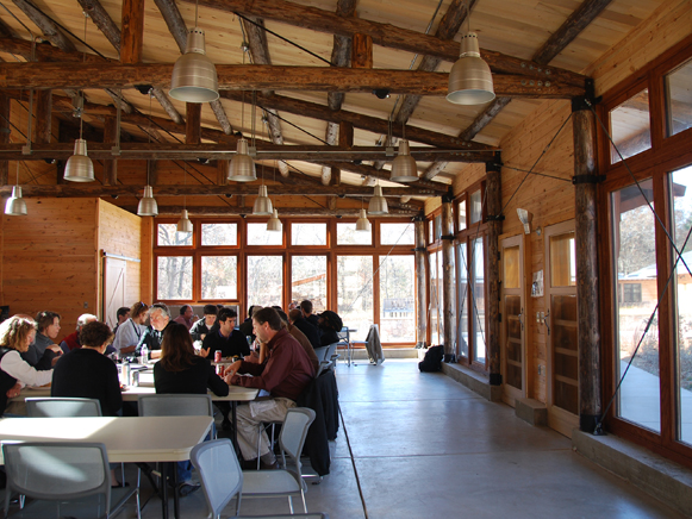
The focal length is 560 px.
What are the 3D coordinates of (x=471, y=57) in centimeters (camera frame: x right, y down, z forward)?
(78, -126, 349)

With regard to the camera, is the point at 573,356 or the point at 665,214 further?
the point at 573,356

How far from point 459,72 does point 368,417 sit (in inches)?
177

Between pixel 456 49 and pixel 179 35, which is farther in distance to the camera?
pixel 179 35

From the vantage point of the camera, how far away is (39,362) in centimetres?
493

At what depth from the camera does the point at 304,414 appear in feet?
10.0

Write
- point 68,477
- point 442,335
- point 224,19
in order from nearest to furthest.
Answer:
point 68,477 < point 224,19 < point 442,335

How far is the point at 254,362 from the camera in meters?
5.11

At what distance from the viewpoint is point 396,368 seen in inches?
441

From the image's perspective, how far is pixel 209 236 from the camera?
13594 millimetres

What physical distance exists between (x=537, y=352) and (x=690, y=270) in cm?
288

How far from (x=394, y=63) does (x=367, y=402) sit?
4388 millimetres

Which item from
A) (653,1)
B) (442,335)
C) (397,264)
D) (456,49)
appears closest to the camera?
(653,1)

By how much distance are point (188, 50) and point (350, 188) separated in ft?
23.7

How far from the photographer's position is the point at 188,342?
3.96 m

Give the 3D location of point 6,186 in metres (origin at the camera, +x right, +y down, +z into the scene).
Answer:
(-6.22, -1.34, 10.42)

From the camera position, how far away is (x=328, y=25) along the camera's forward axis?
519 cm

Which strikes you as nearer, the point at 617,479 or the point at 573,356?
the point at 617,479

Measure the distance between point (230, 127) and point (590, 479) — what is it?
8.08 metres

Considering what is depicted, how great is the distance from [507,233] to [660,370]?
11.4 feet

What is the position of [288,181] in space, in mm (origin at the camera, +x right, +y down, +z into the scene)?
(-1341, -1836, 13217)

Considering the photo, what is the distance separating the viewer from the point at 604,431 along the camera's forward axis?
5.06m

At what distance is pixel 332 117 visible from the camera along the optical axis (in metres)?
7.83
